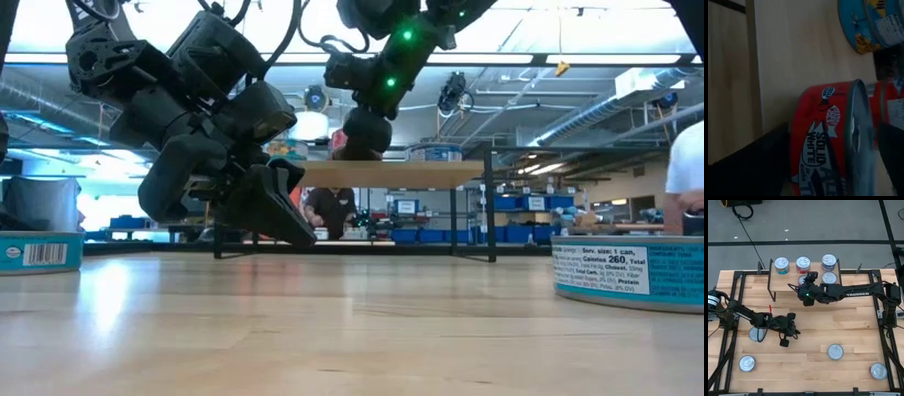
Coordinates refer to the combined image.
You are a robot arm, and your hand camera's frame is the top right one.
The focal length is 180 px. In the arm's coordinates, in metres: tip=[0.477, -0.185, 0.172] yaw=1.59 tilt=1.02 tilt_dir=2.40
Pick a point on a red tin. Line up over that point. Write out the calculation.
Red tin: at (825, 142)
Where the gripper would land: (721, 140)
Error right in the image ~ -0.022 m (measured in the arm's xy plane; from this camera angle, the point appears right of the landing spot)
Error up in the image ~ -0.010 m
Image right, in the arm's axes = (cos(yaw), sin(yaw)) = (cos(1.59), sin(1.59)) = (-0.019, 1.000)
Image up, in the arm's axes = (-sin(yaw), cos(yaw)) = (-1.000, -0.019)
Move = error right * image right + error up * image up = -0.022 * (-0.019, 1.000) + (-0.010) * (-1.000, -0.019) = (0.010, -0.022) m
Target = tip + move = (0.477, -0.185) + (0.010, -0.022) = (0.487, -0.207) m
Length of the move = sqrt(0.010**2 + (-0.022)**2) = 0.024 m
Lined up already (within 0.02 m)? 0.024 >= 0.02, so no
